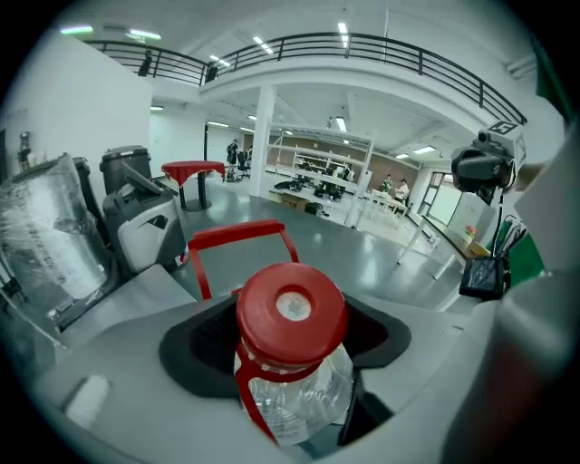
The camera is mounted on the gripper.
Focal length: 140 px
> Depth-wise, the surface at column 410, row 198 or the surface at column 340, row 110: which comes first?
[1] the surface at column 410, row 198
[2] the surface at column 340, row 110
[2]
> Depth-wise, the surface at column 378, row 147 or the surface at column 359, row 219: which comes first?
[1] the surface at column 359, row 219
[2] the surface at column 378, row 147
[1]
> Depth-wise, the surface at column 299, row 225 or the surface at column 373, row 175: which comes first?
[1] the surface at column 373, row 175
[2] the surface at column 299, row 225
[2]
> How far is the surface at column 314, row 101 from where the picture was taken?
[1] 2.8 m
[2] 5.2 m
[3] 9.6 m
[1]
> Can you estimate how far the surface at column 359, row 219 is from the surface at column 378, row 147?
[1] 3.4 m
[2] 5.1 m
[2]
